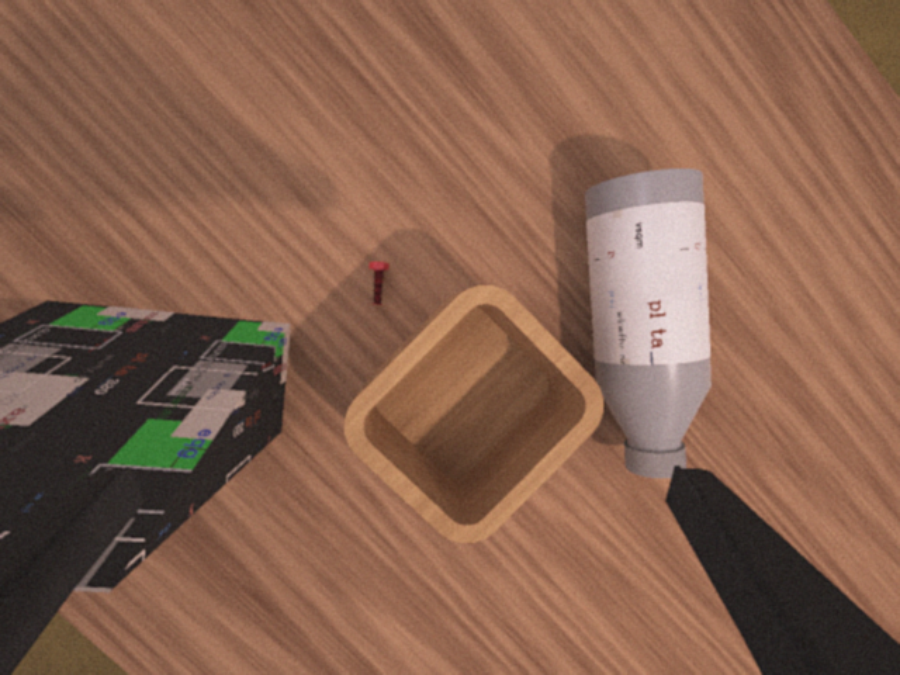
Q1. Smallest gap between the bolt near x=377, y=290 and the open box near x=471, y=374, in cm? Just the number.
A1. 2

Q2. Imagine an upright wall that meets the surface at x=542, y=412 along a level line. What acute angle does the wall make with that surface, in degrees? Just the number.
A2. 0

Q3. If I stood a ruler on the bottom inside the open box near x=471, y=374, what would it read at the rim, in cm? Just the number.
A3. 6

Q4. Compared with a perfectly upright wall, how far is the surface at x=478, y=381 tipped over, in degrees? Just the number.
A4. 90

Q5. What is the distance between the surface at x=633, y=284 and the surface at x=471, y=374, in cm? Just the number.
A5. 10

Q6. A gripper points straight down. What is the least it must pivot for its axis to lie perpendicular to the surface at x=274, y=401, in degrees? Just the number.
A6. 90

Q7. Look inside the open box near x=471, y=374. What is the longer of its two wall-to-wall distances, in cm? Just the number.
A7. 8

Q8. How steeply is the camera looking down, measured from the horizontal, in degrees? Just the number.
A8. 84

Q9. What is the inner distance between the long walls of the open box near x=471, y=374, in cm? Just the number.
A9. 7

